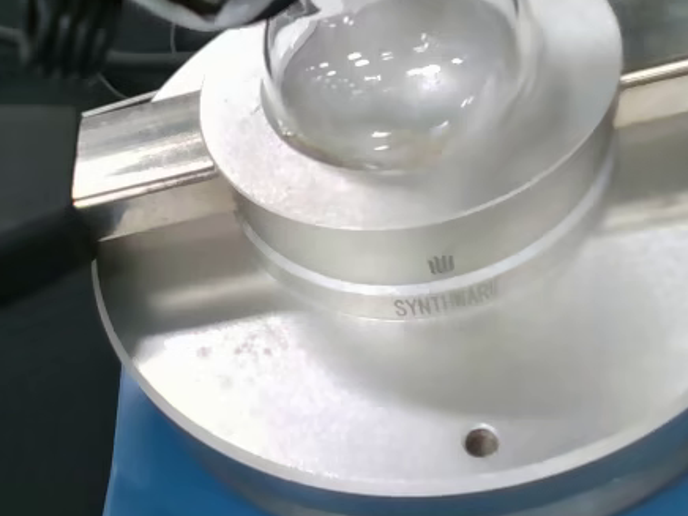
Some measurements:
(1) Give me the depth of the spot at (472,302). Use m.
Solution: ~0.182 m
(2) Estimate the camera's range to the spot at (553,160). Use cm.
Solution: ~16.6 cm
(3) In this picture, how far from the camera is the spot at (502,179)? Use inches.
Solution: ~6.6 in
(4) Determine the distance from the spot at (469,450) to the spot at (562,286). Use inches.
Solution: ~1.4 in
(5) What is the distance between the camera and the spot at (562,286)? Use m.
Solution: ~0.183 m
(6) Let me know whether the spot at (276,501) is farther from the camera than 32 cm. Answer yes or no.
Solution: no
